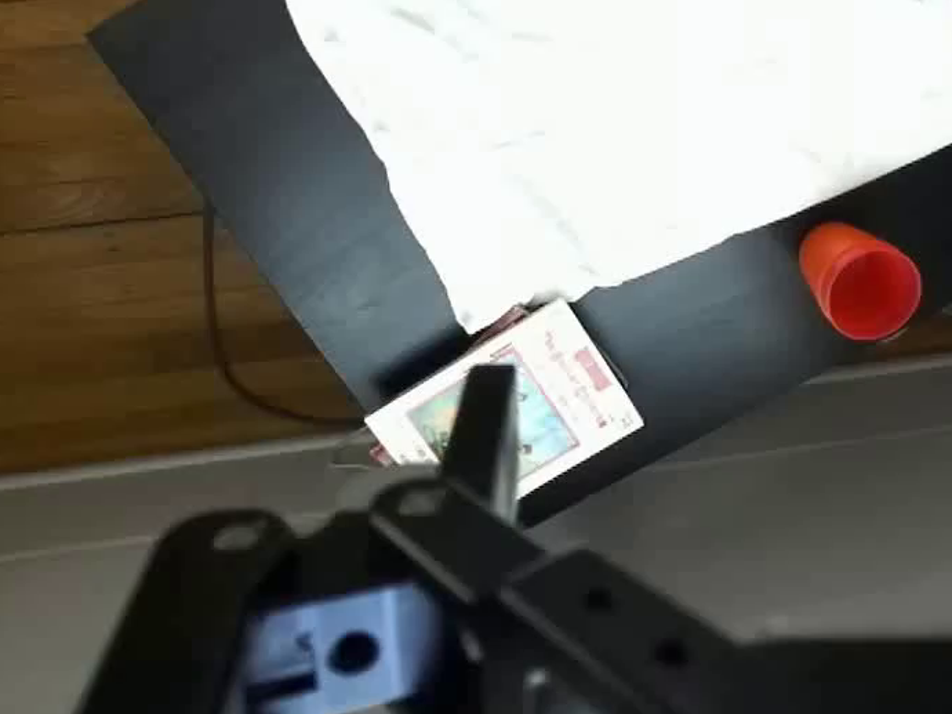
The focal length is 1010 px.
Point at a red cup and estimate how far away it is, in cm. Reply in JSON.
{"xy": [861, 276], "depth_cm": 84.9}
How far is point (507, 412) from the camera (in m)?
0.14
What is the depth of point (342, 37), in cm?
74.7
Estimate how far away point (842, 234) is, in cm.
83.2
